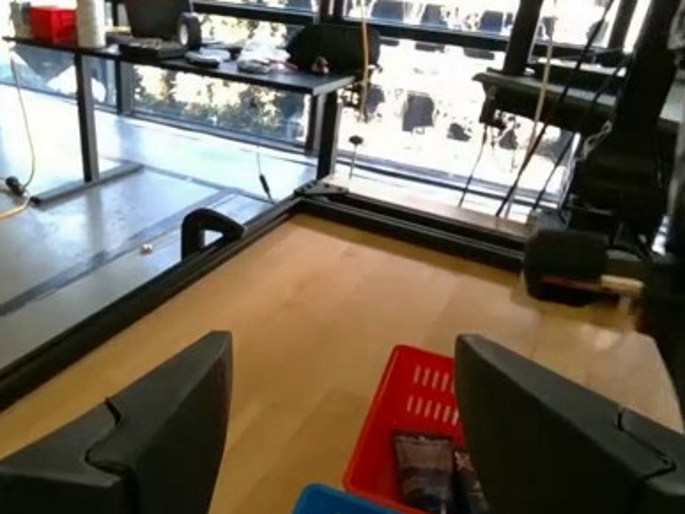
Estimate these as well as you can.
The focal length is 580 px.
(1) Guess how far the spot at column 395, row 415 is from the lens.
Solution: 436 millimetres
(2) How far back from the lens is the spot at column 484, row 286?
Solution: 675 millimetres
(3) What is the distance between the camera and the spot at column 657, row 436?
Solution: 69 millimetres
